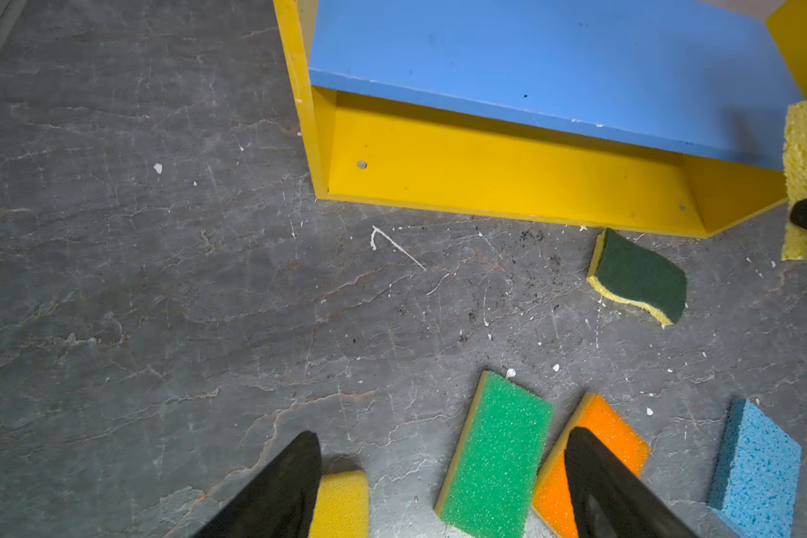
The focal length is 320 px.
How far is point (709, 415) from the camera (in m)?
0.353
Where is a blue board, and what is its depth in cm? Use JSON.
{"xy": [662, 74], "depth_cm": 29.1}
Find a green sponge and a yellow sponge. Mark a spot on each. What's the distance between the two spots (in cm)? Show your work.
Green sponge: pixel (488, 488), depth ≈ 25.8 cm
Yellow sponge: pixel (339, 531), depth ≈ 22.2 cm
Difference in the image plane ≈ 10.9 cm
Depth difference = 25.8 - 22.2 = 3.6 cm
Total distance = sqrt(difference in the image plane^2 + depth difference^2) = sqrt(10.9^2 + 3.6^2) = 11.5 cm
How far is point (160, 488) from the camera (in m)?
0.226
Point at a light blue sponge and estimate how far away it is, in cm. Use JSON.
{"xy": [754, 482], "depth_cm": 32.2}
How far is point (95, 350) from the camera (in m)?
0.243
